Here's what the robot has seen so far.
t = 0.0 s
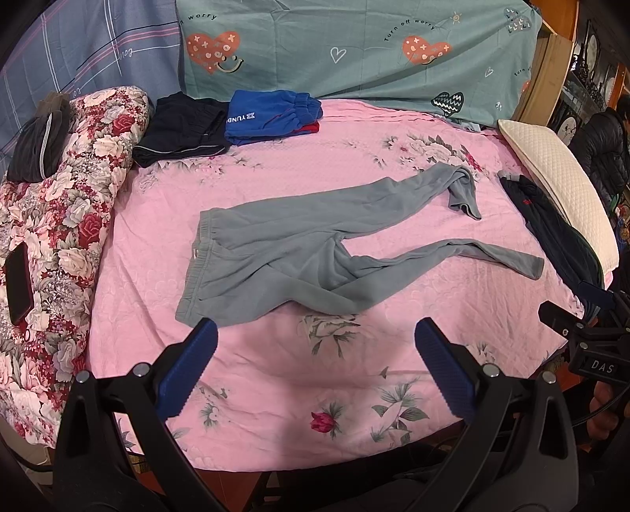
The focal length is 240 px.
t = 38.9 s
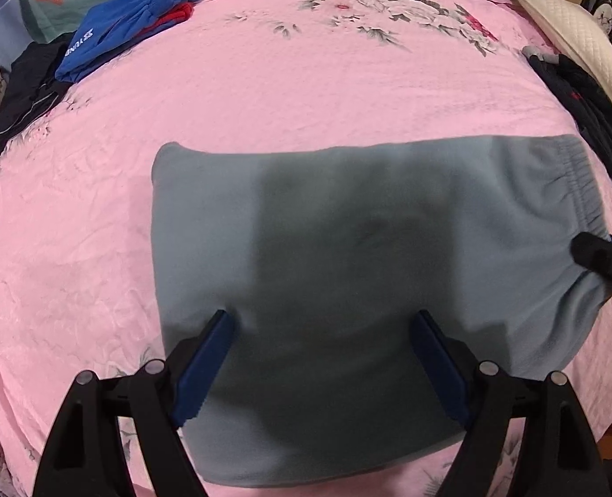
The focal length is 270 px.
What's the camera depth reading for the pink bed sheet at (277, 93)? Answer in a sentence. Seen from the camera, the pink bed sheet at (277, 93) lies at a depth of 194 mm.
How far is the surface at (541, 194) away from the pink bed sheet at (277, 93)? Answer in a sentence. From the surface at (541, 194) to the pink bed sheet at (277, 93) it is 222 mm.
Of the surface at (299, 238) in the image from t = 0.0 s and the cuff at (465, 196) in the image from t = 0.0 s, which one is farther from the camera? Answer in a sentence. Between the surface at (299, 238) in the image from t = 0.0 s and the cuff at (465, 196) in the image from t = 0.0 s, the one that lies farther from the camera is the cuff at (465, 196) in the image from t = 0.0 s.
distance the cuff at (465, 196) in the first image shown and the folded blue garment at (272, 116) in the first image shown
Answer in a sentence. Measured point to point, the cuff at (465, 196) in the first image shown and the folded blue garment at (272, 116) in the first image shown are 459 mm apart.
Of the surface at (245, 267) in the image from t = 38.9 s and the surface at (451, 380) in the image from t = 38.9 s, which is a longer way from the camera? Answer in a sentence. Comparing how far the surface at (245, 267) in the image from t = 38.9 s and the surface at (451, 380) in the image from t = 38.9 s are from the camera, the farther is the surface at (245, 267) in the image from t = 38.9 s.
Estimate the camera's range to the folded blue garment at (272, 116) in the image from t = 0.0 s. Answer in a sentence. The scene depth at the folded blue garment at (272, 116) in the image from t = 0.0 s is 484 mm.
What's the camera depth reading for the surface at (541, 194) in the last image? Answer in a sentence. The surface at (541, 194) in the last image has a depth from the camera of 141 mm.
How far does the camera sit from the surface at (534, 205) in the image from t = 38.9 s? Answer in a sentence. The range from the camera to the surface at (534, 205) in the image from t = 38.9 s is 139 mm.
